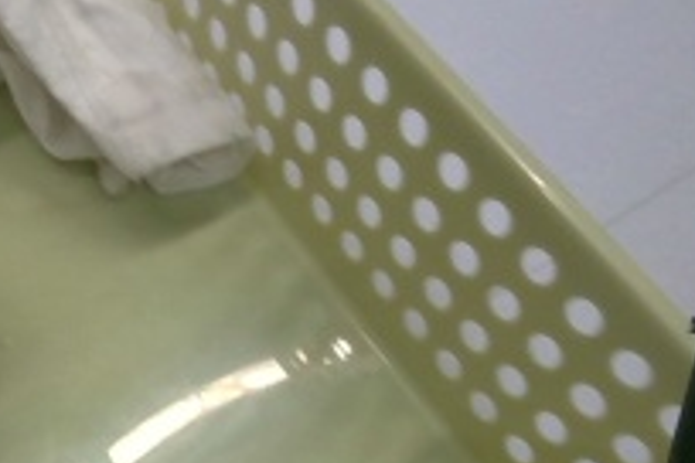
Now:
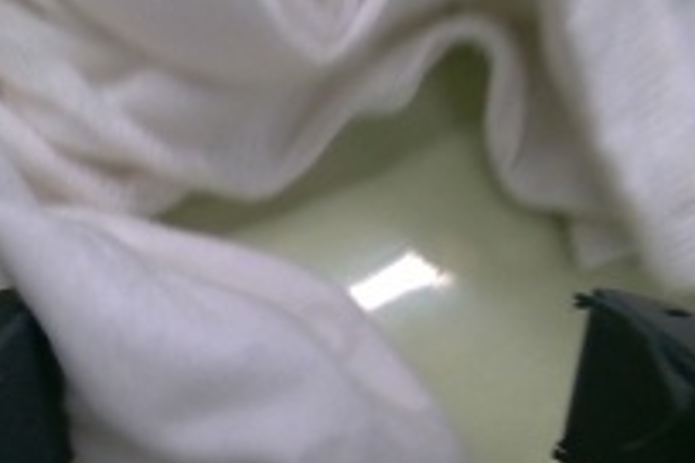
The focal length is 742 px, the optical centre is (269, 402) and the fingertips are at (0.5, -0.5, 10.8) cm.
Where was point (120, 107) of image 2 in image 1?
out of view
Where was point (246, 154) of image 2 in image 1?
out of view
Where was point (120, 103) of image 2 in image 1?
out of view
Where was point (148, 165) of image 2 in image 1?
out of view
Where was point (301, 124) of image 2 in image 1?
out of view
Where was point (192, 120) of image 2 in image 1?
out of view
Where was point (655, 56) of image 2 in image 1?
[75, 42]
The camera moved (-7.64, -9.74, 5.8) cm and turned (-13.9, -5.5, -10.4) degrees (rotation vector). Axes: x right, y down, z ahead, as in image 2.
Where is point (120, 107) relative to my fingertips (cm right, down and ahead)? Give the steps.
Same point in image 1: out of view, so can't triangulate
Depth by eye ~ 12.2 cm
Right of the camera = (x - centre x) * depth / focal length = (120 - 269) * 12.2 / 742 = -2.4 cm
Down from the camera = (y - centre y) * depth / focal length = (107 - 402) * 12.2 / 742 = -4.9 cm
Offset = (right, down, depth) - fingertips = (-2.4, -4.9, 12.2) - (0.5, -0.5, 10.8) = (-2.9, -4.4, 1.4) cm
Between the fingers? no
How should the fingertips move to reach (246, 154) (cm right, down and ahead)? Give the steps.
Same point in image 1: out of view, so can't triangulate
Depth by eye ~ 13.8 cm
Right of the camera = (x - centre x) * depth / focal length = (246 - 269) * 13.8 / 742 = -0.4 cm
Down from the camera = (y - centre y) * depth / focal length = (154 - 402) * 13.8 / 742 = -4.6 cm
Offset = (right, down, depth) - fingertips = (-0.4, -4.6, 13.8) - (0.5, -0.5, 10.8) = (-0.9, -4.1, 3.0) cm
Between the fingers? no
